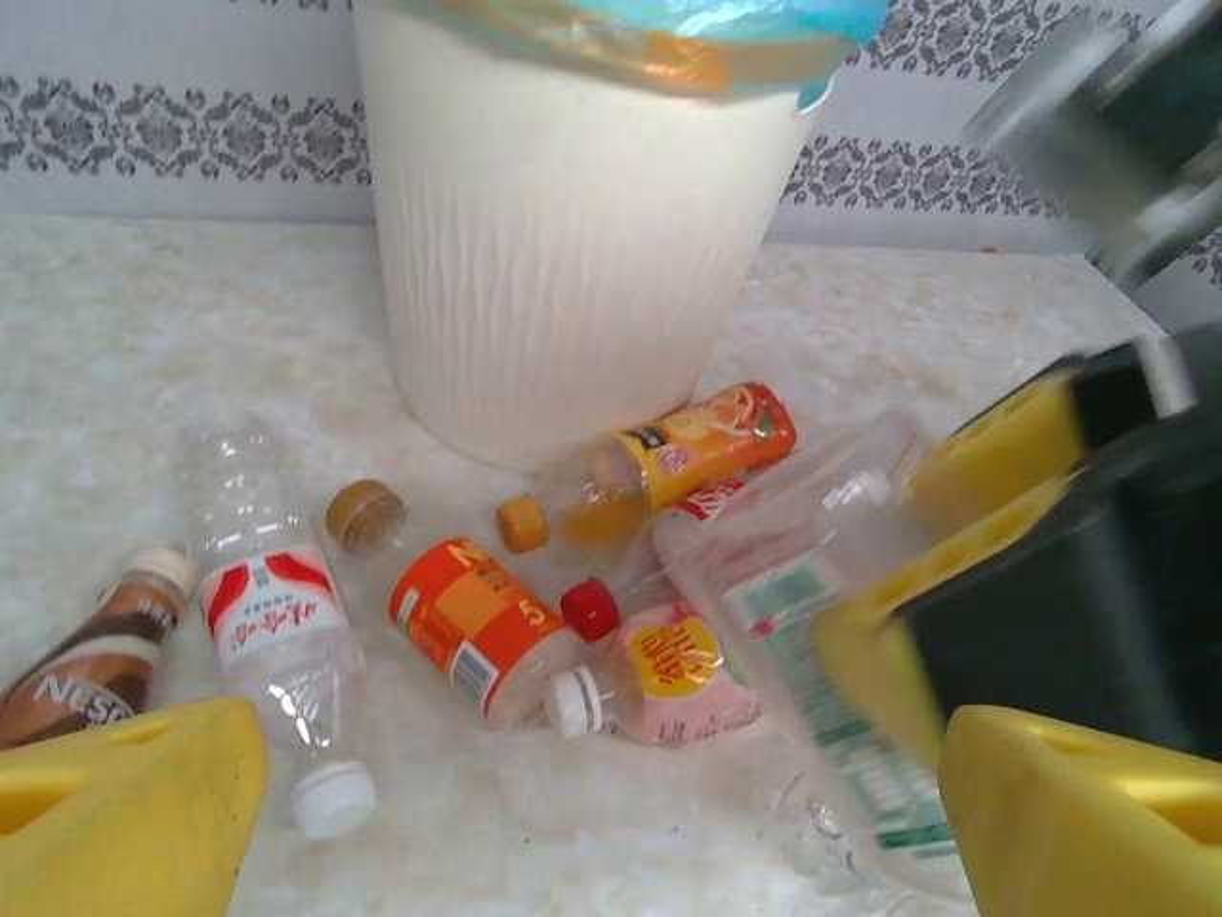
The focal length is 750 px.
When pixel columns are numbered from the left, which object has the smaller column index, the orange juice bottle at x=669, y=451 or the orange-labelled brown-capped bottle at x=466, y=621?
The orange-labelled brown-capped bottle
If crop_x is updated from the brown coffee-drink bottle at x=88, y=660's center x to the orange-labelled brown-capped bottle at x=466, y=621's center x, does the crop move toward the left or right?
Right
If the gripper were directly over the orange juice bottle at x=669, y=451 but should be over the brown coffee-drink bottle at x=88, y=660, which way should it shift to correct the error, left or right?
Left
